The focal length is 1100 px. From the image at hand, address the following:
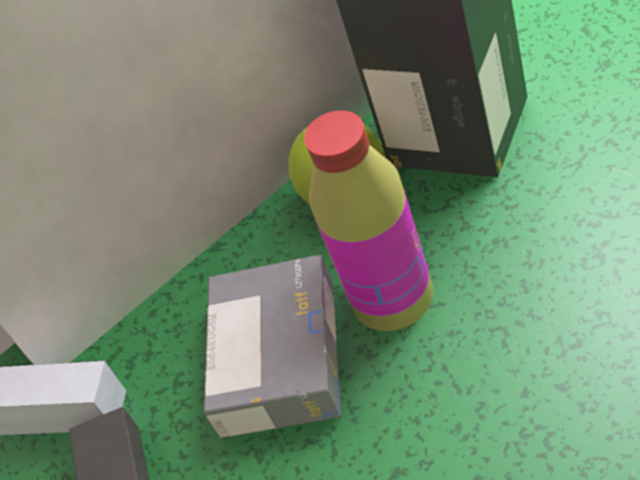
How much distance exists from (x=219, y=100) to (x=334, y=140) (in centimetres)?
13.7

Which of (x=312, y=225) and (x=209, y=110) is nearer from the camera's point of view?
(x=209, y=110)

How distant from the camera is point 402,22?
603 millimetres

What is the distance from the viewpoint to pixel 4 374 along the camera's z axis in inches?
25.19

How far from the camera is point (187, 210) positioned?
0.678 m

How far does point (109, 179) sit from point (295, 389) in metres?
0.161

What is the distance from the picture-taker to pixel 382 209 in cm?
55.6

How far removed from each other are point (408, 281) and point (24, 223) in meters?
0.212

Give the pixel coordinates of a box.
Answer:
[271, 348]

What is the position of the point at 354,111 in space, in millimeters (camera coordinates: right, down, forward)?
(23, -86, 735)

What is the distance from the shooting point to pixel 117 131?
614mm

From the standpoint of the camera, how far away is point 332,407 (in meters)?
0.592

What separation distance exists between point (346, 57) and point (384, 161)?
163 mm

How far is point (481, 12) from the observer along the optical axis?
607 millimetres

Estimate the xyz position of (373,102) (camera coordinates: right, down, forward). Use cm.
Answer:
(3.2, -8.3, 66.5)

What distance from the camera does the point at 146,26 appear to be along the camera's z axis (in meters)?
0.592

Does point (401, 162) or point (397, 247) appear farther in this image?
point (401, 162)

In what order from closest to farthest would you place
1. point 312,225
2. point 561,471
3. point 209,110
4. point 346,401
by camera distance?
point 561,471, point 346,401, point 209,110, point 312,225
